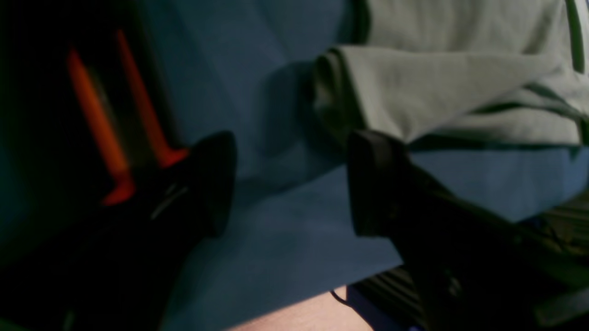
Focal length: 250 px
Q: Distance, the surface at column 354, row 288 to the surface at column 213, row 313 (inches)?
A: 13.0 inches
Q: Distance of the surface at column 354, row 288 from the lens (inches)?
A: 15.7 inches
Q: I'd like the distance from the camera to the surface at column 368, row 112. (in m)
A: 0.124 metres
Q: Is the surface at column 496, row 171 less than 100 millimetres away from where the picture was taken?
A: no
